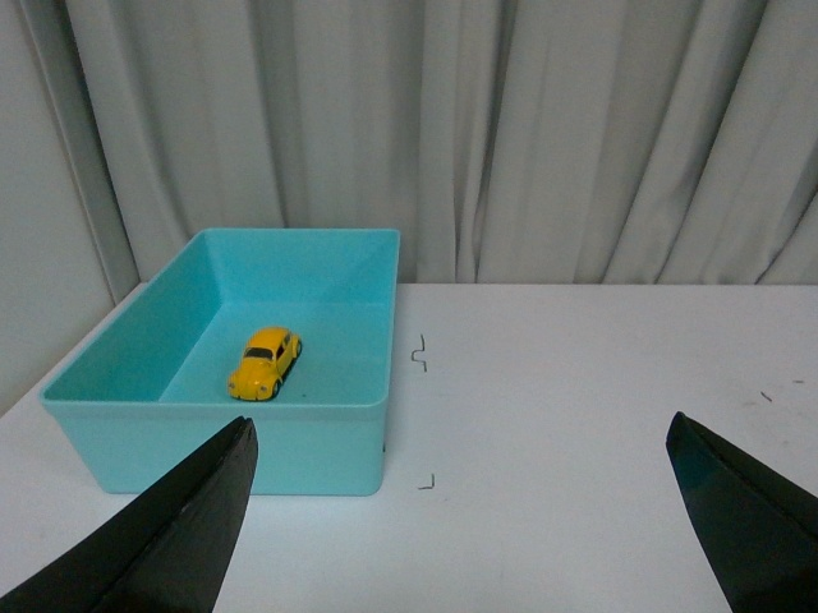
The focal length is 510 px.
The toy car at (274, 348): left or right of the hand? Answer in a sentence.
Relative to the gripper, the toy car at (274, 348) is on the left.
In the approach direction, what's the distance between the fingertips and the toy car at (274, 348)? Answer in a sentence.
Looking down the gripper's axis, the fingertips are behind the toy car at (274, 348) by 32.0 centimeters.
